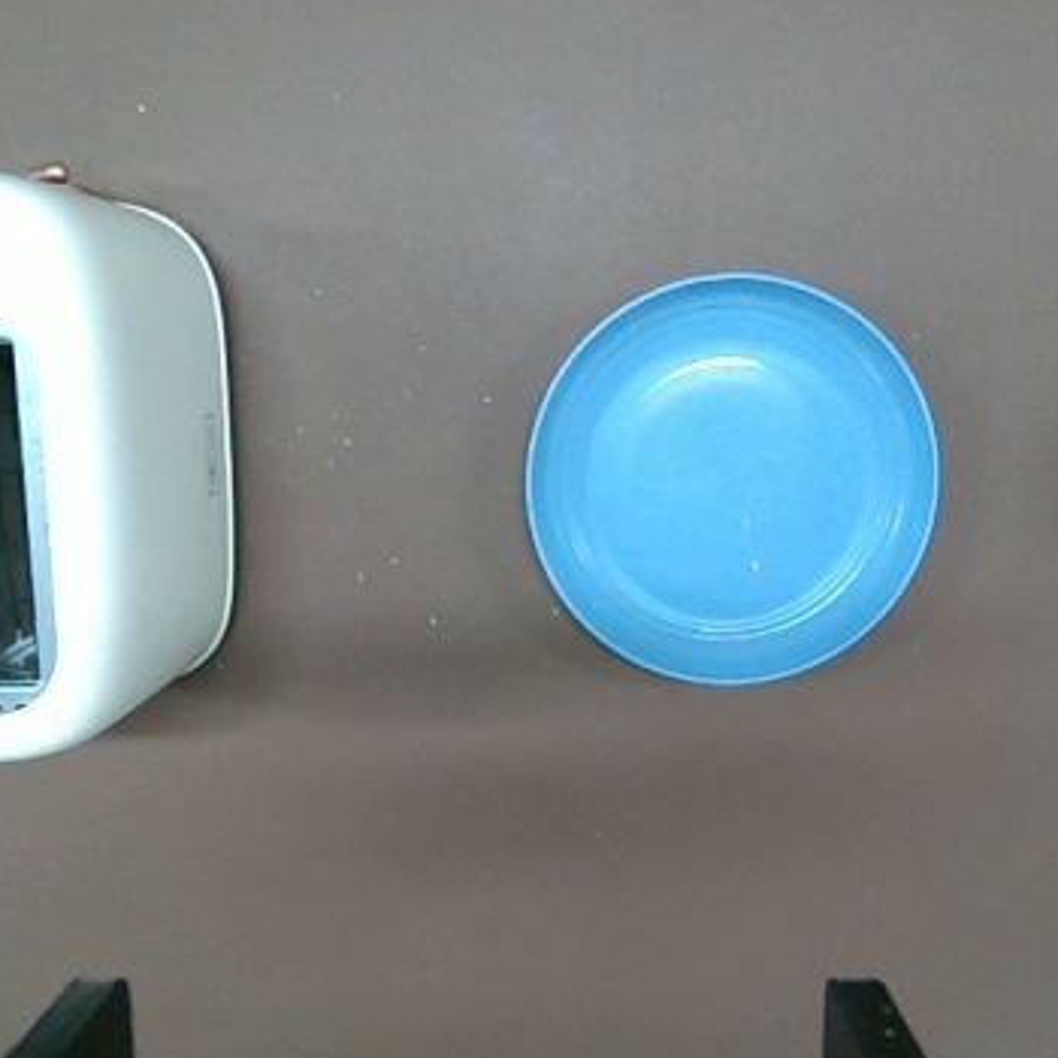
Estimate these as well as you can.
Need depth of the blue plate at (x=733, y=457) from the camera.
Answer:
57.9 centimeters.
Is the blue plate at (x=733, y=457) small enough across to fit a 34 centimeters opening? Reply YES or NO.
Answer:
YES.
